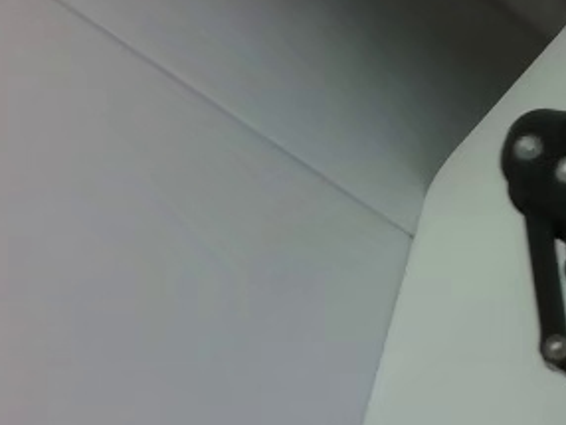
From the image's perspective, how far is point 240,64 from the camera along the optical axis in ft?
2.745

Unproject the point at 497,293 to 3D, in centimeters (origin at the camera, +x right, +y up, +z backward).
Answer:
(11.1, -4.2, -61.6)

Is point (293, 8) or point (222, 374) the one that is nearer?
point (222, 374)

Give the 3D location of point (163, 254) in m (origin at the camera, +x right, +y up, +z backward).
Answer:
(-0.067, -0.024, -0.685)

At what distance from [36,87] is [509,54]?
0.496 m

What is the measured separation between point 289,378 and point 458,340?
0.338 ft

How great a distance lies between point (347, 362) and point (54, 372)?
18.7 cm

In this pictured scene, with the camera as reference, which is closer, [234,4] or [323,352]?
[323,352]

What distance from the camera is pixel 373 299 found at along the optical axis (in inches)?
29.86

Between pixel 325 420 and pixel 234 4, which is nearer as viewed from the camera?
pixel 325 420

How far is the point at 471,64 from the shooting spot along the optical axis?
40.00 inches

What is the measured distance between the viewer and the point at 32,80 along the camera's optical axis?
71.6 centimetres

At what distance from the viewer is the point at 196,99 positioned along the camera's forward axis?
0.787 m

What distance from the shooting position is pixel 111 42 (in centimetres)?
77.7

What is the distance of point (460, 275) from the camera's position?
0.689 metres

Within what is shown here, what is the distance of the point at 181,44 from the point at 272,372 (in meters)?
0.254

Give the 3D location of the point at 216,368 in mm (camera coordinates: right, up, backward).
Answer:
(-36, -84, -651)

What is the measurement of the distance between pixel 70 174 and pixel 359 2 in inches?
14.70

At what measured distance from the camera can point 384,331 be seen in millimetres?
747

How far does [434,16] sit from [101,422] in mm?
561

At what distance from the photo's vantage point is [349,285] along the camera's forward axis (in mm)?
754
